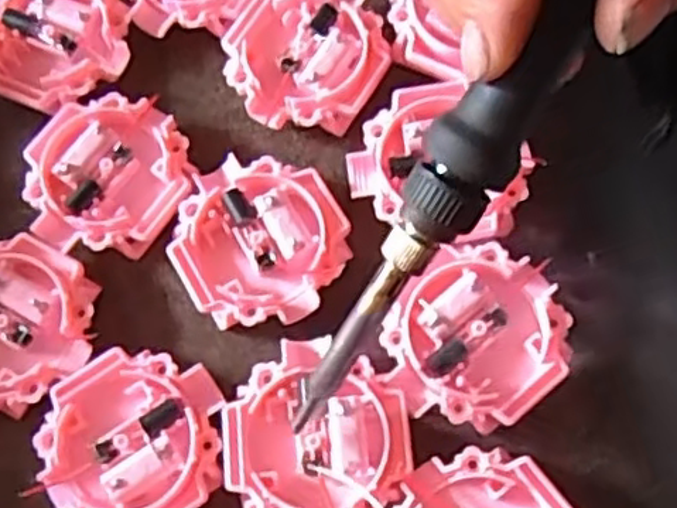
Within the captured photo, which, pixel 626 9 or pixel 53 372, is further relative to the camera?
pixel 53 372

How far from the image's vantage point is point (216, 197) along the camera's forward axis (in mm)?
264

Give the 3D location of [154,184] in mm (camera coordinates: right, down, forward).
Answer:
(-59, -22, 273)

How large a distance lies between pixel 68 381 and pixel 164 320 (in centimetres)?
3.5

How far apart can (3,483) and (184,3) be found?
16.6 centimetres

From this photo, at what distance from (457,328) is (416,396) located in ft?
0.076

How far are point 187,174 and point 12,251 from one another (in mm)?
60

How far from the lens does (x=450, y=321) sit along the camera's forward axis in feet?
0.814

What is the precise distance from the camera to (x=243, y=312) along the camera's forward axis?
0.254 m

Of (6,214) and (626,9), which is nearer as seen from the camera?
(626,9)

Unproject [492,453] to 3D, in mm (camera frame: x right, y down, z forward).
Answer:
(43, 55, 239)

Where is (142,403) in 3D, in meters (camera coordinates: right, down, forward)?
(-0.058, 0.045, 0.251)

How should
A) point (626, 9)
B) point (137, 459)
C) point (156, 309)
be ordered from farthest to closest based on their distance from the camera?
point (156, 309) → point (137, 459) → point (626, 9)

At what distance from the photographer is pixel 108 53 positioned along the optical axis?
288 millimetres

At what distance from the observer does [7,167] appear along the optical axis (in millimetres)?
288

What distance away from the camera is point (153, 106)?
28.1cm

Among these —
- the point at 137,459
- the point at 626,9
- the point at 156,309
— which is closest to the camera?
the point at 626,9

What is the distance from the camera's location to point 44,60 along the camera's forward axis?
291mm

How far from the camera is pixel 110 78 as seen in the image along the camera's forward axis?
289mm

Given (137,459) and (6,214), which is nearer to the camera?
(137,459)

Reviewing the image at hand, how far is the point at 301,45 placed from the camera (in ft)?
0.927

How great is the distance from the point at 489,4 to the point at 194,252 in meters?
0.128

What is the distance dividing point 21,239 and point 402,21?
0.142 m
